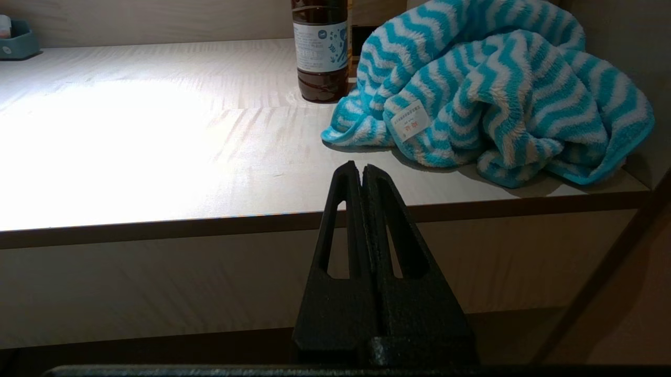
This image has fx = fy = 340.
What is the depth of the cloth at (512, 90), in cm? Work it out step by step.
True size ≈ 25.0 cm
Edges: (361, 54), (653, 125)
Apparent size = √((653 - 361)² + (125 - 54)²) = 301 px
Depth = focal length · true size / apparent size = 340 · 25.0 / 301 = 28.2 cm
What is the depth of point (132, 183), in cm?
30.8
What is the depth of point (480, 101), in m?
0.261
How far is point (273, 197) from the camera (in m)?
0.285
